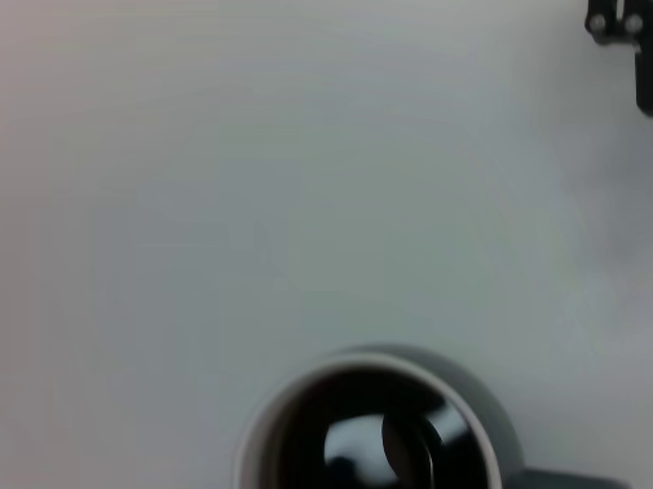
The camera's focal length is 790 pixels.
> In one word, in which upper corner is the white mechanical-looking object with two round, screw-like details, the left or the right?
Right, although the object is black rather than white.
> So how far away from us is the point seen at column 410, row 452 in this picture? Roughly is fine.
Around 0.29 meters
> Please tell me the depth of pixel column 530, row 271 as seen from the camera. Roughly is fine.
Around 0.32 meters
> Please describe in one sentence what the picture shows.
The picture shows a mug of dark liquid at the bottom of a plain, pale surface, with part of a black object visible in the upper right corner.
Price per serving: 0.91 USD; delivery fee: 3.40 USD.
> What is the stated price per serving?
The stated price per serving is 0.91 USD.
